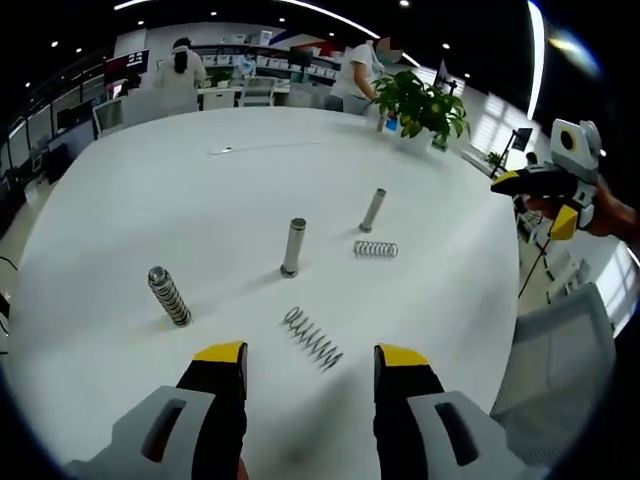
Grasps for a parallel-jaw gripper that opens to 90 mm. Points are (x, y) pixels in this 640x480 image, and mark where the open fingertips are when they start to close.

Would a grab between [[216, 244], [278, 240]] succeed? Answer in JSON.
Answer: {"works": false, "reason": "finger_hits_object"}

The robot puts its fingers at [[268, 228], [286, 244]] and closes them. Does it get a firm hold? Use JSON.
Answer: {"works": false, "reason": "finger_hits_object"}

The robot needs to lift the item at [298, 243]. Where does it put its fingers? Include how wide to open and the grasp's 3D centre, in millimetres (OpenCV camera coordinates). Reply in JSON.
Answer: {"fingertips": [[288, 227], [297, 278]], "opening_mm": 58, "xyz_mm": [-18, 1, 174]}

